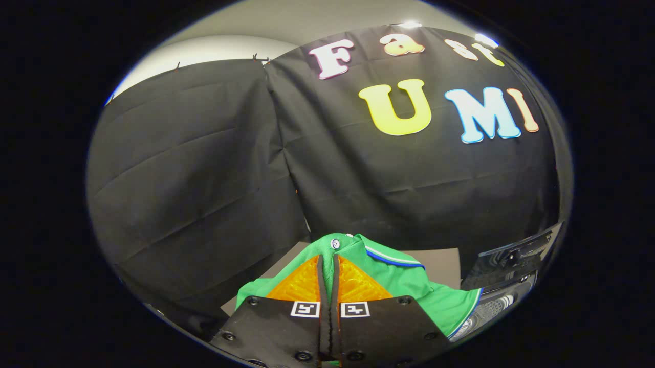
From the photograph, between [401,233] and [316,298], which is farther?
[401,233]

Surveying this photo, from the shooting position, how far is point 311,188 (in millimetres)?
877

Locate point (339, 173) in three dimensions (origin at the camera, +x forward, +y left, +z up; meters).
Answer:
(0.837, -0.033, 0.104)

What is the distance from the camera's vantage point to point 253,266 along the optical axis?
647mm

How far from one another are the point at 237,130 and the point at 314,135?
1.261 feet

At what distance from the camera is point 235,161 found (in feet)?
2.066

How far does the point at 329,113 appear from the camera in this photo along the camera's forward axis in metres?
0.756

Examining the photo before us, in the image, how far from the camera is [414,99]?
0.597 meters

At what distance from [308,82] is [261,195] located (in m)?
0.729

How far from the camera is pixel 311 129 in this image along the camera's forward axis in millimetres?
797

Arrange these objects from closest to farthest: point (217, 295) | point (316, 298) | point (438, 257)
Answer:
point (316, 298) < point (438, 257) < point (217, 295)

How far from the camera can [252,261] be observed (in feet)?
2.117

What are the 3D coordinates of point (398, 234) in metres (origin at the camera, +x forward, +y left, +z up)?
(0.836, -0.361, -0.270)

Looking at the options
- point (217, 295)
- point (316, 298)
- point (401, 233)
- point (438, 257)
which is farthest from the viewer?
point (401, 233)

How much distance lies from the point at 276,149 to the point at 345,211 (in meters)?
0.519

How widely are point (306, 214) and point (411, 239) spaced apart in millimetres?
611

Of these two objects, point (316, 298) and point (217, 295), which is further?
point (217, 295)

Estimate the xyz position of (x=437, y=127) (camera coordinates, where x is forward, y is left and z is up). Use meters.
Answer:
(0.594, -0.473, 0.328)

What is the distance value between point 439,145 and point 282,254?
0.970 meters

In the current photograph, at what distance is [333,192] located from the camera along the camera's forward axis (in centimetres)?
87.6

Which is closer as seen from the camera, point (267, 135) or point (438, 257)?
point (438, 257)

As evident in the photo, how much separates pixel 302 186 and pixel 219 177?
1.410ft

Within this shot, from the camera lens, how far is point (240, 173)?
64.7cm
